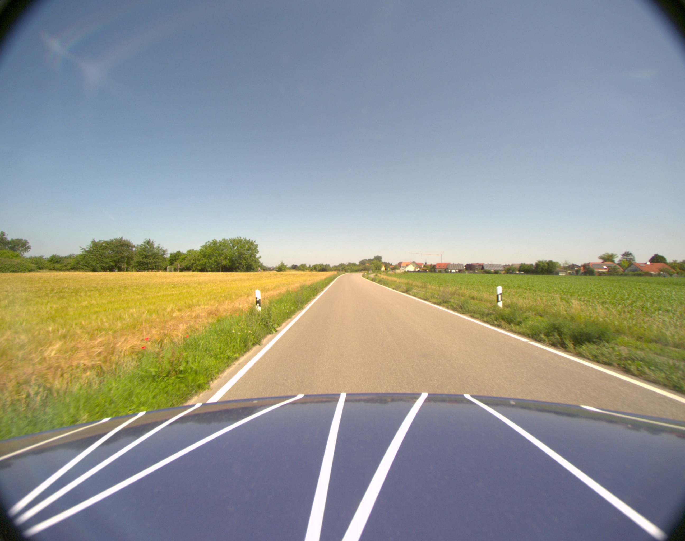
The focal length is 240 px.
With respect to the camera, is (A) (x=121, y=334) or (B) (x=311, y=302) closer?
(A) (x=121, y=334)

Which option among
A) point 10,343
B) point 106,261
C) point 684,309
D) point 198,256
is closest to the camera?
point 10,343

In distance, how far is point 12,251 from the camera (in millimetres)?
58413

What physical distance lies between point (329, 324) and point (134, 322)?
5.94 meters

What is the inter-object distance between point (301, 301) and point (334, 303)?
233 cm

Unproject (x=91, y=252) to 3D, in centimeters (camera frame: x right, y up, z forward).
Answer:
(-5955, 487, 5675)

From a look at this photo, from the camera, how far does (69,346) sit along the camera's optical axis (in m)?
4.72

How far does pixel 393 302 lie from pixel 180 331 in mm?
8966

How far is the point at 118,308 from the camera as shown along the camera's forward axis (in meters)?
10.8

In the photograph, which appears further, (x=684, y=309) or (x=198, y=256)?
(x=198, y=256)

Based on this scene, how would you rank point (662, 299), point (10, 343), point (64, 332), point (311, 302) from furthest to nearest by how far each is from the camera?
point (662, 299) > point (311, 302) > point (64, 332) > point (10, 343)

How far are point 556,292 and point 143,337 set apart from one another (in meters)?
33.2

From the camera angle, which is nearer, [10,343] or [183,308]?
[10,343]

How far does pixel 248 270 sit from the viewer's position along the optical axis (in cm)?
6822

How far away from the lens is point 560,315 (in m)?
9.94

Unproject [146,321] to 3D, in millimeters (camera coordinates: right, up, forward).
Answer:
(-6035, -1480, 7348)

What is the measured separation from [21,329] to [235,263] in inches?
2532

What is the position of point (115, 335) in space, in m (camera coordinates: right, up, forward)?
(-5.21, -1.43, 5.50)

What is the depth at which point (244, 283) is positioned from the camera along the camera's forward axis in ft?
101

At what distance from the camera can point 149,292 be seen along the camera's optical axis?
17.6 metres

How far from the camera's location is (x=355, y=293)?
1716cm

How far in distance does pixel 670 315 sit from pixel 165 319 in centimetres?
2372

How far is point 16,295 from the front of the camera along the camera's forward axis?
44.8ft
